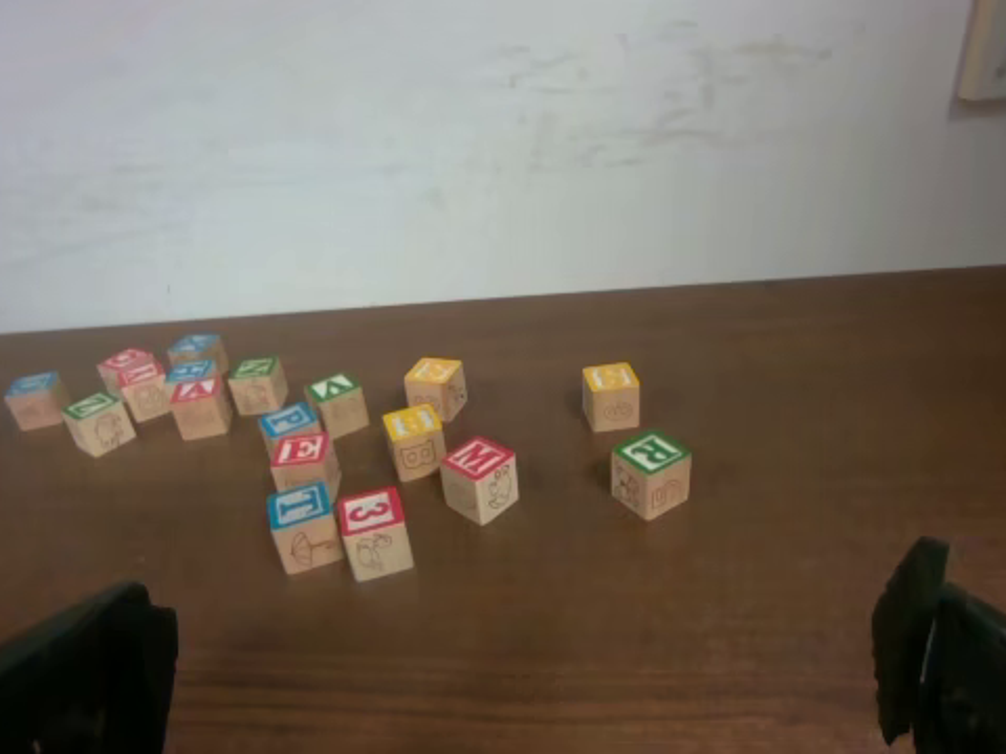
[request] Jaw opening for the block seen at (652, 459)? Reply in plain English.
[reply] To grasp the block seen at (652, 459), the gripper must open about 3.9cm.
